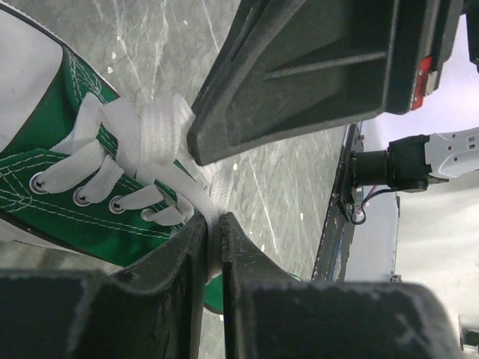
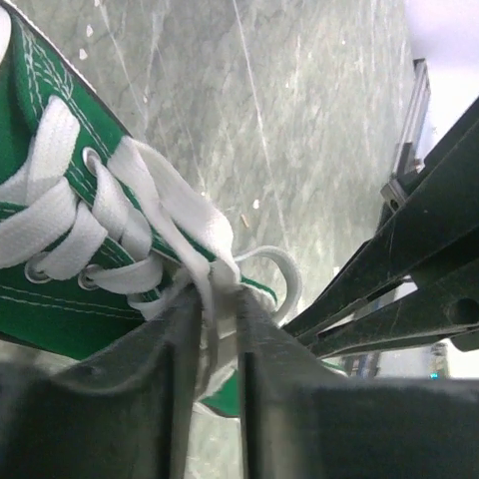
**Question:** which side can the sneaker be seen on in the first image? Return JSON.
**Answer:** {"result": "left"}

